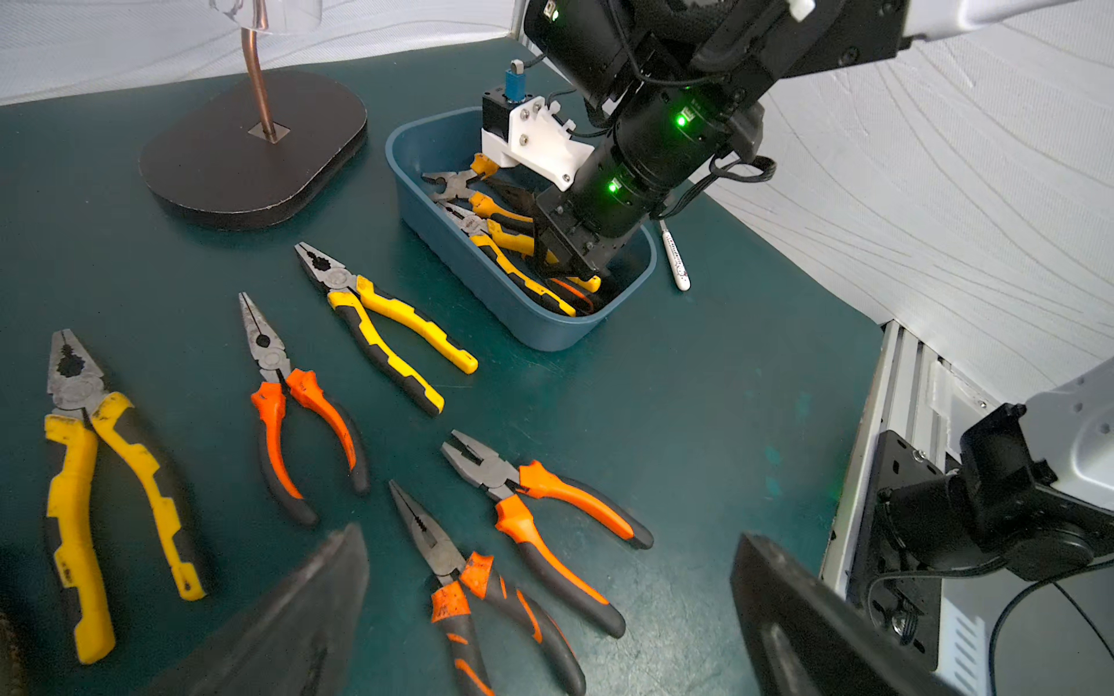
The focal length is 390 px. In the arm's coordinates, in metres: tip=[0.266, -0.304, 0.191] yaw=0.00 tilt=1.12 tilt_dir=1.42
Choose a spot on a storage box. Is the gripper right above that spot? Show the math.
Storage box: at (518, 312)
Where the gripper would land: (465, 603)
Gap right in the image ≈ 0.015 m
Gap up in the image ≈ 0.181 m
Image right, in the arm's axes = (cos(yaw), sin(yaw)) = (cos(0.00), sin(0.00)) = (1.000, 0.000)
Image up, in the arm's axes = (-sin(yaw), cos(yaw)) = (0.000, 1.000)
Move = gap right × image right + gap up × image up = 0.015 × (1.000, 0.000) + 0.181 × (0.000, 1.000) = (0.015, 0.181) m
Target = tip + move = (0.266, -0.304) + (0.015, 0.181) = (0.281, -0.123) m
Distance to move = √(0.015² + 0.181²) = 0.182 m
Lined up (within 0.02 m)? 0.182 ≥ 0.02, so no
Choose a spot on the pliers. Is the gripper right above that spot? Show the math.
Pliers: at (402, 312)
Where the gripper would land: (465, 603)
Gap right in the image ≈ -0.073 m
Gap up in the image ≈ 0.182 m
Image right, in the arm's axes = (cos(yaw), sin(yaw)) = (cos(0.00), sin(0.00)) = (1.000, 0.000)
Image up, in the arm's axes = (-sin(yaw), cos(yaw)) = (0.000, 1.000)
Move = gap right × image right + gap up × image up = -0.073 × (1.000, 0.000) + 0.182 × (0.000, 1.000) = (-0.073, 0.182) m
Target = tip + move = (0.266, -0.304) + (-0.073, 0.182) = (0.193, -0.122) m
Distance to move = √((-0.073)² + 0.182²) = 0.196 m
Lined up (within 0.02 m)? 0.196 ≥ 0.02, so no
